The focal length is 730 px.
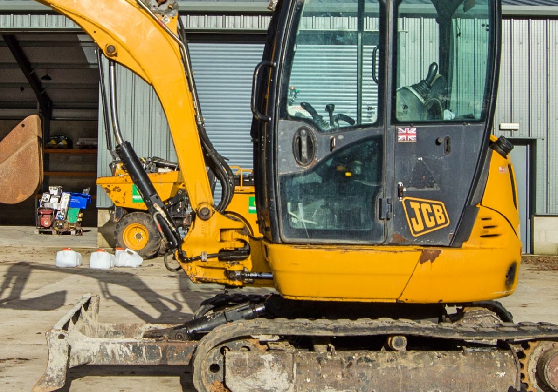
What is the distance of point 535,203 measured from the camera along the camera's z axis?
16.0 meters

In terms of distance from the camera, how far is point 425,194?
4567 mm

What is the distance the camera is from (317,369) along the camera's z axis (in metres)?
4.62

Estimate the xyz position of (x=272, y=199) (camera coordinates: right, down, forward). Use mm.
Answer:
(-42, 18, 4543)

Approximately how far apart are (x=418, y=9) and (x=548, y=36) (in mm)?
12553

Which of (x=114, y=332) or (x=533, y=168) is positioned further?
(x=533, y=168)

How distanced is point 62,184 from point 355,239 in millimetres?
21225

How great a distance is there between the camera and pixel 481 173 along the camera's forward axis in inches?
185

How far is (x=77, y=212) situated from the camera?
64.2ft

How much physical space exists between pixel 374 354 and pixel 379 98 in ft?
5.25

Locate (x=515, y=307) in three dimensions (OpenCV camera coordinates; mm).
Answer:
(2847, 1341, 9100)

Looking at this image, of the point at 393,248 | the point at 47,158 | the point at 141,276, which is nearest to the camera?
the point at 393,248

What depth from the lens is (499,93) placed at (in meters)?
16.2

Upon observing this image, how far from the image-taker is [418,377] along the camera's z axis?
4.67m

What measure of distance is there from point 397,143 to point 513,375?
5.39ft

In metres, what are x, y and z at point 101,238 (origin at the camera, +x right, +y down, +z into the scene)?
(-4.00, 0.95, 16.20)

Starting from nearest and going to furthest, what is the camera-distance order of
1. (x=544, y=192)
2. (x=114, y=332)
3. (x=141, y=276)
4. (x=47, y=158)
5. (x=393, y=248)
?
(x=393, y=248) < (x=114, y=332) < (x=141, y=276) < (x=544, y=192) < (x=47, y=158)

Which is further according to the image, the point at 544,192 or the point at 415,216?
the point at 544,192

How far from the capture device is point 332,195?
454cm

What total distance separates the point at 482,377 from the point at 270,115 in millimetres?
2109

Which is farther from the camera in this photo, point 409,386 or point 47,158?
point 47,158

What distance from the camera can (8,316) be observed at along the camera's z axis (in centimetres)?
789

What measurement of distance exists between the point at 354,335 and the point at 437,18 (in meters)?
2.08
